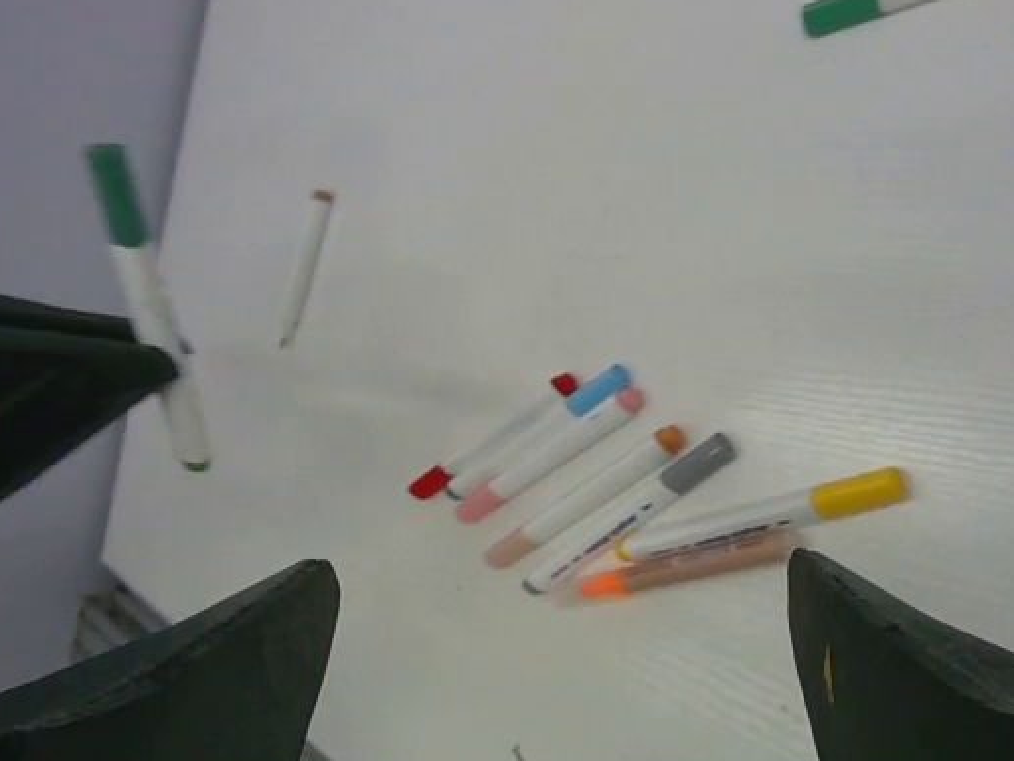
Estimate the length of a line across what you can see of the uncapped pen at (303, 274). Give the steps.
True size ≈ 11.1 cm
Opposite edges: (286, 346), (324, 191)
Size in pixels = sqrt((324 - 286)^2 + (346 - 191)^2) = 160 px
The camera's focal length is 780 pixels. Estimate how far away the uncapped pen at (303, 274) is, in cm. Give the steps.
Depth = focal length * true size / size in pixels = 780 * 11.1 / 160 = 54.1 cm
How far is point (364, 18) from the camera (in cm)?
52.8
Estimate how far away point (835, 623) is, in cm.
11.9
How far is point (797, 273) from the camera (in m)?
0.305
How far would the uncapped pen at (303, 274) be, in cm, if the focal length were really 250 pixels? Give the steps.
Depth = focal length * true size / size in pixels = 250 * 11.1 / 160 = 17.3 cm
